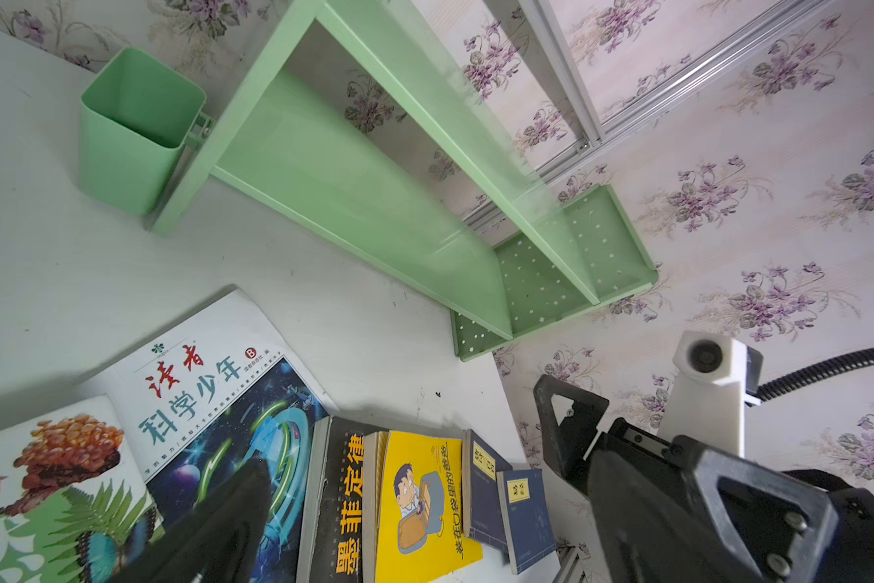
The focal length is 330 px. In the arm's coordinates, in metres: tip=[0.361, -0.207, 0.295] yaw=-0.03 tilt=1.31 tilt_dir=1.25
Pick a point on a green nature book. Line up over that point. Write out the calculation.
Green nature book: at (62, 508)
Where the gripper would land: (143, 552)
Gap right in the image ~ -0.056 m
Gap up in the image ~ 0.015 m
Image right, in the arm's axes = (cos(yaw), sin(yaw)) = (cos(-0.03), sin(-0.03)) = (1.000, -0.030)
Image up, in the arm's axes = (-sin(yaw), cos(yaw)) = (0.030, 1.000)
Move = gap right * image right + gap up * image up = -0.056 * (1.000, -0.030) + 0.015 * (0.030, 1.000) = (-0.056, 0.017) m
Target = tip + move = (0.361, -0.207) + (-0.056, 0.017) = (0.305, -0.190) m
Length of the move = sqrt((-0.056)**2 + 0.017**2) = 0.059 m
Lined up before moving (within 0.02 m)? 0.059 >= 0.02, so no
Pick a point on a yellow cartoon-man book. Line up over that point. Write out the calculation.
Yellow cartoon-man book: at (424, 547)
Where the gripper would land: (143, 552)
Gap right in the image ~ 0.269 m
Gap up in the image ~ 0.016 m
Image right, in the arm's axes = (cos(yaw), sin(yaw)) = (cos(-0.03), sin(-0.03)) = (1.000, -0.030)
Image up, in the arm's axes = (-sin(yaw), cos(yaw)) = (0.030, 1.000)
Move = gap right * image right + gap up * image up = 0.269 * (1.000, -0.030) + 0.016 * (0.030, 1.000) = (0.269, 0.008) m
Target = tip + move = (0.361, -0.207) + (0.269, 0.008) = (0.630, -0.199) m
Length of the move = sqrt(0.269**2 + 0.008**2) = 0.269 m
Lined up before moving (within 0.02 m)? 0.269 >= 0.02, so no
